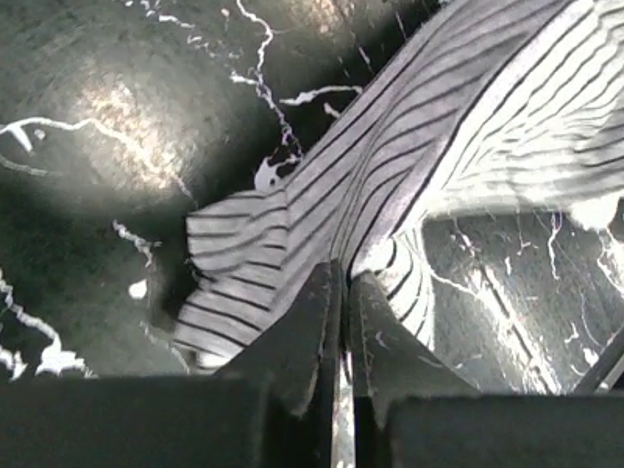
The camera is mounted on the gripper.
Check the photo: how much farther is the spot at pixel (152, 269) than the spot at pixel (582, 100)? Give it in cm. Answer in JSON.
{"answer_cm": 3.6}

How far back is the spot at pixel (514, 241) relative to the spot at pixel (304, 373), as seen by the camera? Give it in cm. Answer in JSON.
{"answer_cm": 19.1}

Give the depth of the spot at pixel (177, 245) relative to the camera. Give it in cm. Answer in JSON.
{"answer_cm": 20.2}

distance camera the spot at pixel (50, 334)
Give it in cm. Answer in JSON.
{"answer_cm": 19.0}

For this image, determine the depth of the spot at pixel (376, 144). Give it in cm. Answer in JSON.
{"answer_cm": 16.2}

